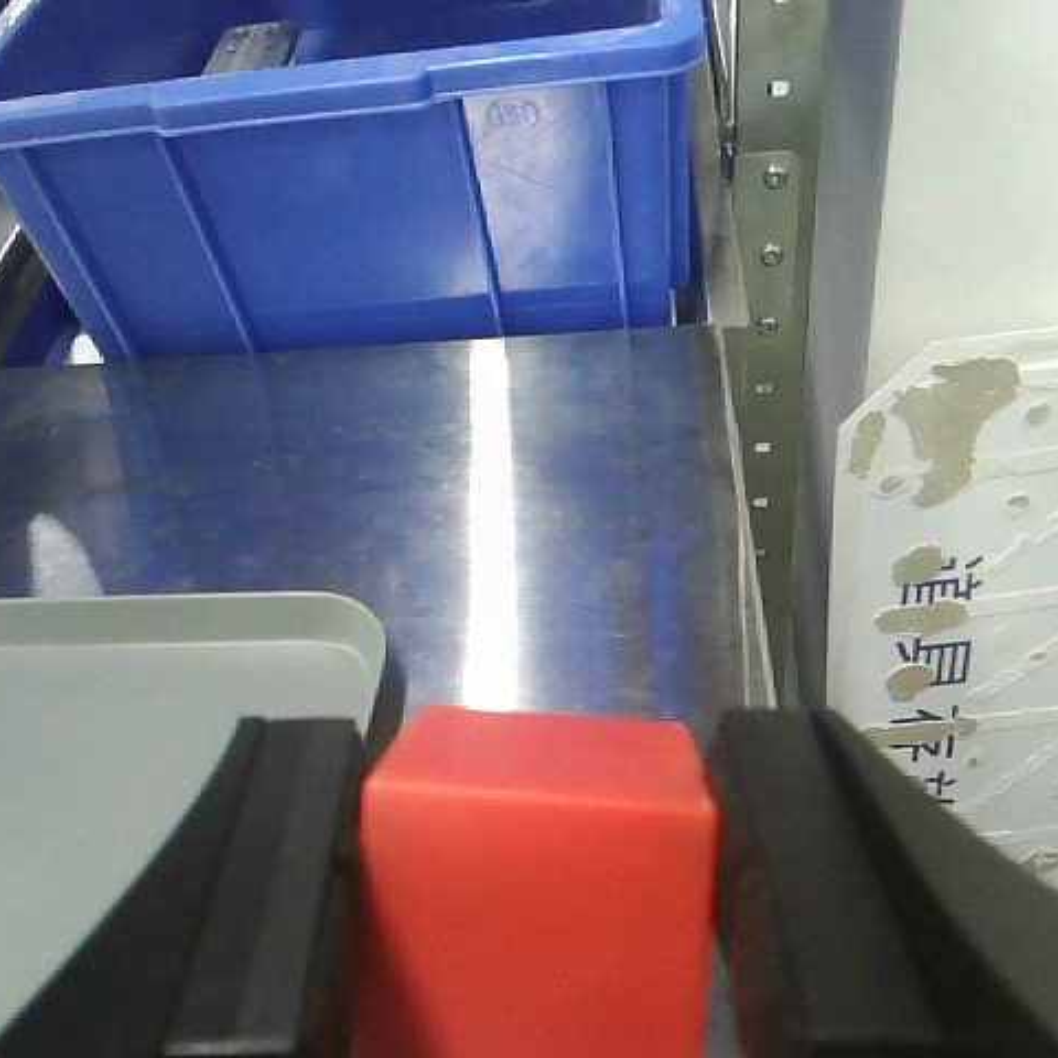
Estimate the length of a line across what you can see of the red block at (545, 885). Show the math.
Physical span ≈ 3.2 cm
Edges: (365, 880), (711, 891)
Apparent span = √((711 - 365)² + (891 - 880)²) = 346 px
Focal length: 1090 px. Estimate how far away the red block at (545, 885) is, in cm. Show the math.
Distance = focal length × physical span / apparent span = 1090 × 3.2 / 346 = 10.1 cm
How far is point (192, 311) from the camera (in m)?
0.55
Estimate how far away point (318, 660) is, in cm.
38.8
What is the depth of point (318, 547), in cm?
43.8
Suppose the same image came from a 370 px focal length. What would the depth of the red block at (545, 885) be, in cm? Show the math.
Distance = focal length × physical span / apparent span = 370 × 3.2 / 346 = 3.4 cm
